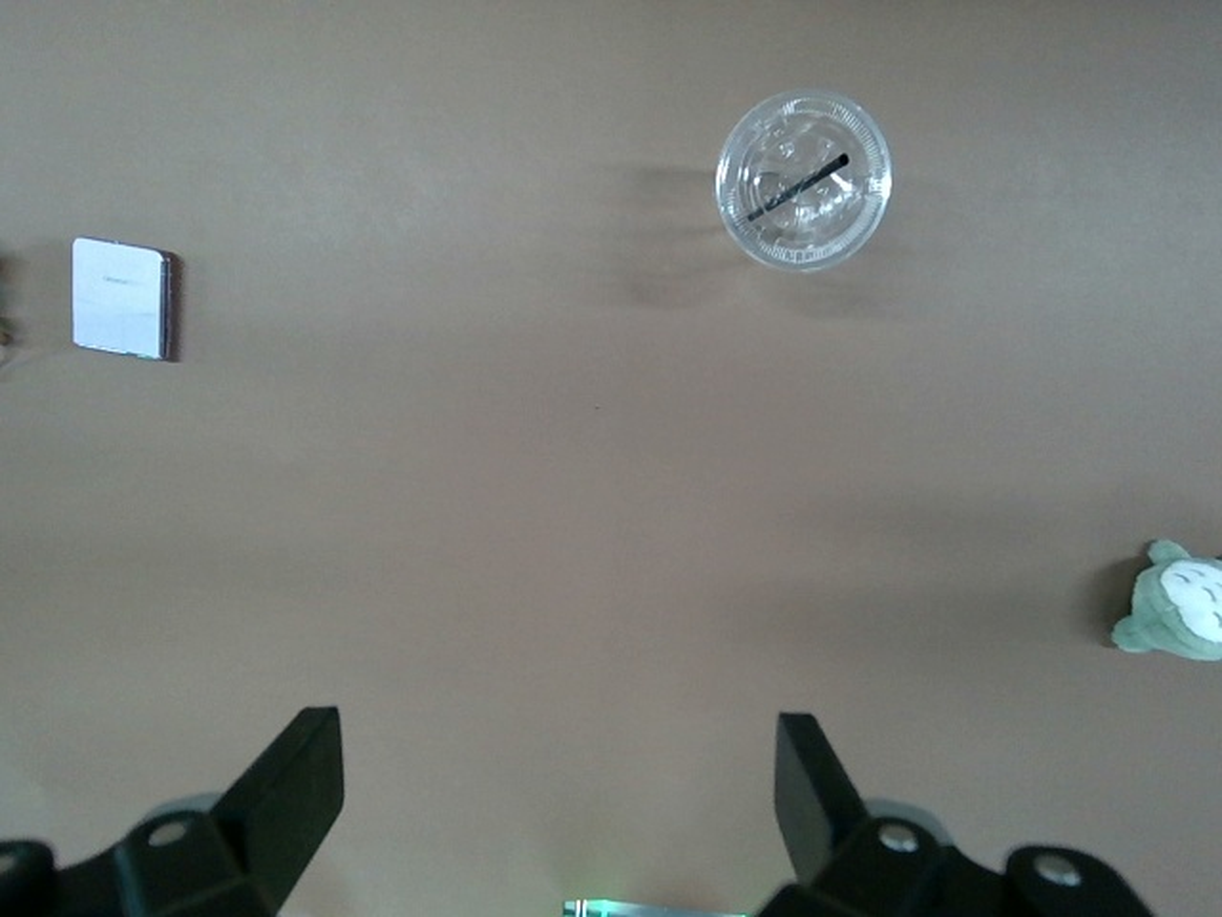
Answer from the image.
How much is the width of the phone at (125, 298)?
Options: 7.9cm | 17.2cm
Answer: 7.9cm
